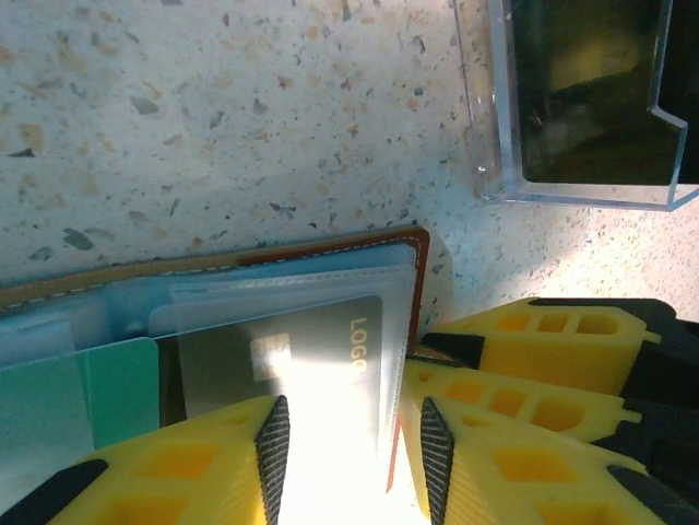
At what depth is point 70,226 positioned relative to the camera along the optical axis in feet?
0.242

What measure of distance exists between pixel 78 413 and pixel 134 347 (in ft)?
0.046

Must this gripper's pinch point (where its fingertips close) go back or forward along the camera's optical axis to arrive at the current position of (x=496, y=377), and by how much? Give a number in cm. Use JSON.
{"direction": "forward", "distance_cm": 1.8}

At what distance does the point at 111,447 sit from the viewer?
67mm

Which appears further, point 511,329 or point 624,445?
point 511,329

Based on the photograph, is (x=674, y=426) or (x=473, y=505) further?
(x=674, y=426)

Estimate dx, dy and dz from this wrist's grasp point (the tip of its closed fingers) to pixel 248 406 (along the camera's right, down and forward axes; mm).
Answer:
(-21, -6, -11)

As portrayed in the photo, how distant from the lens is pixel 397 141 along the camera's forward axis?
108mm

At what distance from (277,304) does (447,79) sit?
72 millimetres

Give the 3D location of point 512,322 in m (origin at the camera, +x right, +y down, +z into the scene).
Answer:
(0.053, 0.019, 0.136)

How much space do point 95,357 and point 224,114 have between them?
5.0 centimetres

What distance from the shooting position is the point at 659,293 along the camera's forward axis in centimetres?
27.7

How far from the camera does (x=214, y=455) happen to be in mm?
67

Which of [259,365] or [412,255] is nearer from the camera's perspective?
[259,365]

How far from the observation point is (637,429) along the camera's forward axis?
0.270 feet

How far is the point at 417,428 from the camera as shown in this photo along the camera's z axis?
11.7cm

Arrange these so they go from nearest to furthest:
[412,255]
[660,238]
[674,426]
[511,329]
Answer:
[674,426] → [412,255] → [511,329] → [660,238]

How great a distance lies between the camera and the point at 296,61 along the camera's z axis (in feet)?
0.281

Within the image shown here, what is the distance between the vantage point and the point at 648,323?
0.112 metres

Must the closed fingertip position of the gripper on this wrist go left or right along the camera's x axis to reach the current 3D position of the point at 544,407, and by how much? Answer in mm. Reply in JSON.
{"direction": "right", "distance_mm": 44}

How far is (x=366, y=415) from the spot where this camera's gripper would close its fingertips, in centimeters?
2.1

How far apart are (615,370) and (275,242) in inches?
3.62

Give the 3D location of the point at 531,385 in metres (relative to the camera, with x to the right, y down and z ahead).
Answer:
(0.045, 0.030, 0.104)

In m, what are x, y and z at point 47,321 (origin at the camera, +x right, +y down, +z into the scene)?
(-0.048, 0.009, 0.067)

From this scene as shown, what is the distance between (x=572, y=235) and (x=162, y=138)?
165 millimetres

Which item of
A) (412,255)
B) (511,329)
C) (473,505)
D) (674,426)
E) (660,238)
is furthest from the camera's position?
(660,238)

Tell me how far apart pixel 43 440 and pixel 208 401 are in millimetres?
28
